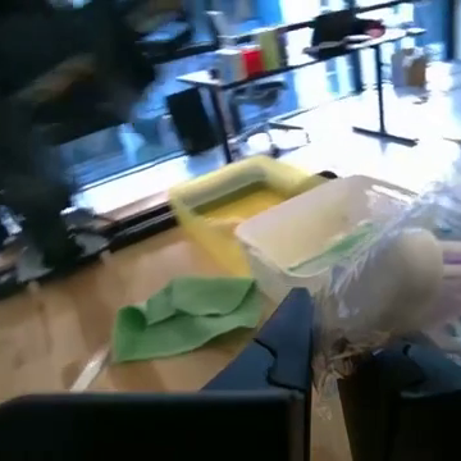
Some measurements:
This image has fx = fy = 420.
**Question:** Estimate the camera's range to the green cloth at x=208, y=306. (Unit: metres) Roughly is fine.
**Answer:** 0.48 metres

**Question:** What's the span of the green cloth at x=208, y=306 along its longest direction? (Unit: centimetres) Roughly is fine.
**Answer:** 17 centimetres

